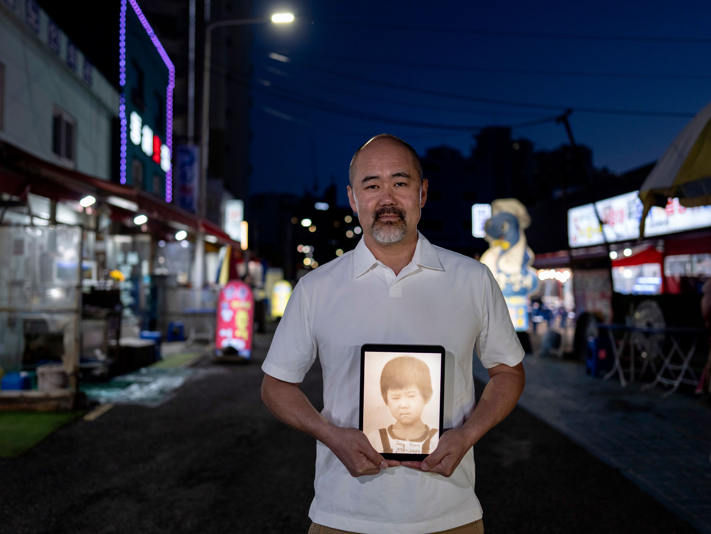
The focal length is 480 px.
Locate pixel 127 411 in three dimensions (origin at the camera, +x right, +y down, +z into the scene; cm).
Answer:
(-337, 214, 729)

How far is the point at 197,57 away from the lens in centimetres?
3670

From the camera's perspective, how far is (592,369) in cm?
1008

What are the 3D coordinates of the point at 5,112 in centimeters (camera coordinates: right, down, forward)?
(-704, -310, 1002)

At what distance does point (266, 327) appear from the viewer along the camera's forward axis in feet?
73.8

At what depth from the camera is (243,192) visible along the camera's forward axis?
51365 millimetres

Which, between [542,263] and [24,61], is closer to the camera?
[24,61]

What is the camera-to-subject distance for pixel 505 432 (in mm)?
6215

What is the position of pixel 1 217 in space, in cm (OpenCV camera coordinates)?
(-561, -79, 789)

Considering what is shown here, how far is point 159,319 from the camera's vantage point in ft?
54.8

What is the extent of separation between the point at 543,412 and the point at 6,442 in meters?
7.10

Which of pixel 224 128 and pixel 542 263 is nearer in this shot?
pixel 542 263

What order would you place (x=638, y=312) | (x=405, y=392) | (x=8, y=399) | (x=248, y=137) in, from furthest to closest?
(x=248, y=137)
(x=638, y=312)
(x=8, y=399)
(x=405, y=392)

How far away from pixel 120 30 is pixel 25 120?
718 cm

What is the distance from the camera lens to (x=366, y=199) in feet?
5.90

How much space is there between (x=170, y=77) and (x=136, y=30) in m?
4.41

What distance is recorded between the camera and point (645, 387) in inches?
353

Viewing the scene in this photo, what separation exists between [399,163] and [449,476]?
111 cm

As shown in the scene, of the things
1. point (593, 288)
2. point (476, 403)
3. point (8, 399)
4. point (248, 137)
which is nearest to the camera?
point (476, 403)

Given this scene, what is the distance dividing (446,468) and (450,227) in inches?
2075

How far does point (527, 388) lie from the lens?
9.07 metres

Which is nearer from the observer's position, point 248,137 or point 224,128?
point 224,128

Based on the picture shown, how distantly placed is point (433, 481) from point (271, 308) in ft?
85.5
